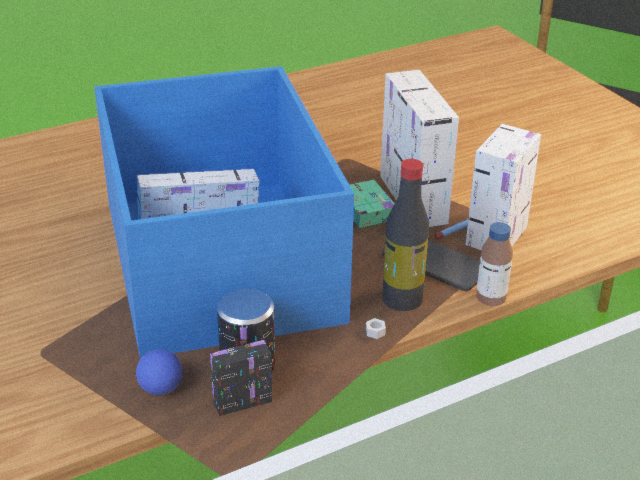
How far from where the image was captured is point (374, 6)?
455.1 centimetres

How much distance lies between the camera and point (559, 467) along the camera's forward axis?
3.568 feet

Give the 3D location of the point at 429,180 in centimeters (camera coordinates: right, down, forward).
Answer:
(17.3, -9.4, 163.6)

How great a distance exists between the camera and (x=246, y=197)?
4.937 ft

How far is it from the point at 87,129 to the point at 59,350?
63.8cm

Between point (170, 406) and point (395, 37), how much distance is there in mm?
3164

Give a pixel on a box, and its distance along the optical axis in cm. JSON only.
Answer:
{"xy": [370, 204], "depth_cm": 169.4}

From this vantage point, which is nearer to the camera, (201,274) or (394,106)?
(201,274)

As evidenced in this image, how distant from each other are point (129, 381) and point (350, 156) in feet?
2.227

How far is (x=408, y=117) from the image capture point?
1.629 meters

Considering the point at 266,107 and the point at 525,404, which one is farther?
the point at 266,107

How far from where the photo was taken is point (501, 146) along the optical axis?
1.561 m

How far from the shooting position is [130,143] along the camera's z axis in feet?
5.471

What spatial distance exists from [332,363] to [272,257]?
6.67 inches

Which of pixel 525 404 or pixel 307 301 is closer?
pixel 525 404

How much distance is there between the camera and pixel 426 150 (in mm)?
1602

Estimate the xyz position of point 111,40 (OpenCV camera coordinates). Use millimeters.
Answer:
(-852, -815, 4221)

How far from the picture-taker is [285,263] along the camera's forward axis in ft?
4.566
